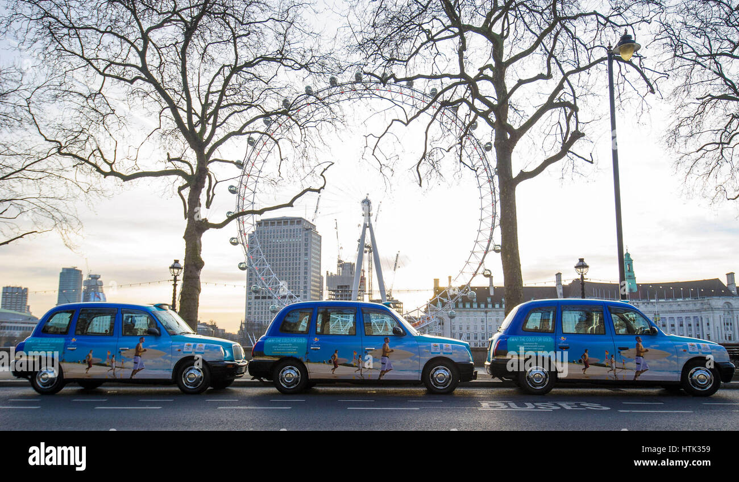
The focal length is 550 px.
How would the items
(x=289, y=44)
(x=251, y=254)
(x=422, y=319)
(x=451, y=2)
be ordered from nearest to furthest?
(x=451, y=2) < (x=289, y=44) < (x=251, y=254) < (x=422, y=319)

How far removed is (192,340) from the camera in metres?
11.6

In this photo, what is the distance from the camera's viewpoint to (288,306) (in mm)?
12172

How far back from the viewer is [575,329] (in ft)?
36.7

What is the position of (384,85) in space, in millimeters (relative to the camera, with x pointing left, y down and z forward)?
(-479, -4939, 17438)

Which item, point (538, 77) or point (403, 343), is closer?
point (403, 343)

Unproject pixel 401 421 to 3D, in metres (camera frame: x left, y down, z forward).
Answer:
(-0.46, 2.59, 7.88)

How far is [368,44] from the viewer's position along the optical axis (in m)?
16.0

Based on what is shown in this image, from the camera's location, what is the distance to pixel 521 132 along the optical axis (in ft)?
55.7

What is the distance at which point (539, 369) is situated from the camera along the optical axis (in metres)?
11.1

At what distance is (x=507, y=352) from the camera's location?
37.0 ft

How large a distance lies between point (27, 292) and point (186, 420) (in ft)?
151

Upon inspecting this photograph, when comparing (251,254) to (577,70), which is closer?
(577,70)

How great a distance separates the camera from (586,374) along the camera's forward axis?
10875 mm

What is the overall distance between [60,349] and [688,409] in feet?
39.7

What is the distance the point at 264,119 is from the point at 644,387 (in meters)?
15.9

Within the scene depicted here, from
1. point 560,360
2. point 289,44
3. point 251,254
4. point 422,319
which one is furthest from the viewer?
point 422,319

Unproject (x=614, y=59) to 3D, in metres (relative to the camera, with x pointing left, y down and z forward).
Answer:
(-7.27, -5.38, 16.27)

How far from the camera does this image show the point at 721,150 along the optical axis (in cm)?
1947

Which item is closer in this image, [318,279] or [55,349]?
[55,349]

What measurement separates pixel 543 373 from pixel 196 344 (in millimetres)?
7190

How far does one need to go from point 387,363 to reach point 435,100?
8.50 meters

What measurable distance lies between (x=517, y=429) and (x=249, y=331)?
229 feet
